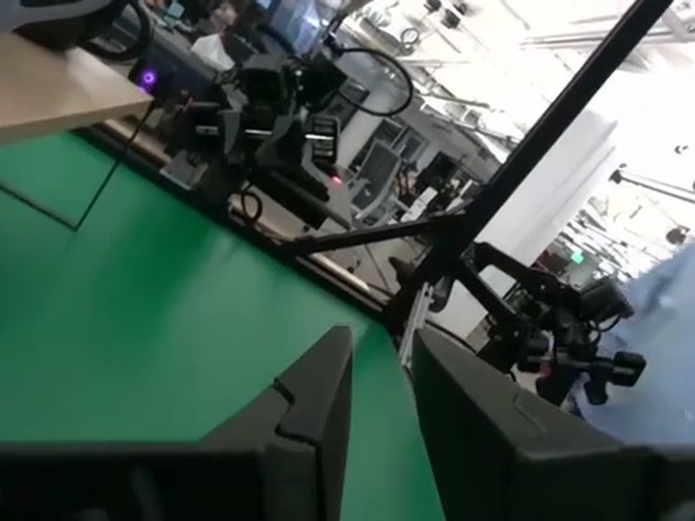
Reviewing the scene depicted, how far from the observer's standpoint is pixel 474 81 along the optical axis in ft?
13.50

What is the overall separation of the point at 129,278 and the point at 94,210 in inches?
4.18

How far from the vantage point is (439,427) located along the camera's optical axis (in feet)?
0.27

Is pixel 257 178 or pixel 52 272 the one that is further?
pixel 257 178

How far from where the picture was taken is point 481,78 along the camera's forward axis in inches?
161.06

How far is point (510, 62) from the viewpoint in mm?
4015

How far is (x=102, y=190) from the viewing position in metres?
0.50

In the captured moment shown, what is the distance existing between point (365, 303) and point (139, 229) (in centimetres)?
38.6

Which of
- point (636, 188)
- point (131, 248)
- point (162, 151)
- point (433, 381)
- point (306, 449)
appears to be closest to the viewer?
point (306, 449)

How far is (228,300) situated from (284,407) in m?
0.45

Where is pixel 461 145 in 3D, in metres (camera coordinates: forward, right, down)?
(4.049, 0.972, -0.988)

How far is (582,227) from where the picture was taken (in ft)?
12.60

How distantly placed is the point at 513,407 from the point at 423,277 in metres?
0.70

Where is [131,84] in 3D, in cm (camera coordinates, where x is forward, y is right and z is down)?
(39.6, -18.5, -15.0)

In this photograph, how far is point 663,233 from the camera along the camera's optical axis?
3605mm

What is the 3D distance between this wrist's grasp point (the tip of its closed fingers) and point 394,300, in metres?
0.67

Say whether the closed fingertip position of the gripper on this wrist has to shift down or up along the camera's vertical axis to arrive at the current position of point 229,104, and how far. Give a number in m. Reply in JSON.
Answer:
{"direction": "up", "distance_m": 0.206}

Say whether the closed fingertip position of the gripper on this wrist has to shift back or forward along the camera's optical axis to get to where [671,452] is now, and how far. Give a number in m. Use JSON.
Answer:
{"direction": "back", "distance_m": 0.073}

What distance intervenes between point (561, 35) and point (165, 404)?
4355mm

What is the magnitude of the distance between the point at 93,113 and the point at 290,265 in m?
0.43

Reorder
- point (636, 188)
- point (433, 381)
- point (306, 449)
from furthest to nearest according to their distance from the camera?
point (636, 188) → point (433, 381) → point (306, 449)

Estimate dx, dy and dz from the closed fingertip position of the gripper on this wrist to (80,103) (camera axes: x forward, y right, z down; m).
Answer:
(0.168, -0.169, -0.114)

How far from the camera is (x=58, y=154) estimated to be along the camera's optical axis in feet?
1.67

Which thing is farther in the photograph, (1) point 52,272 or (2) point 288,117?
(2) point 288,117

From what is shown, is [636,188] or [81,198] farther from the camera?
[636,188]

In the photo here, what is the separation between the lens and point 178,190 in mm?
649

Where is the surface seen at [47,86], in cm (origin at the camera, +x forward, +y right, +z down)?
(26.6, -17.3, -10.0)
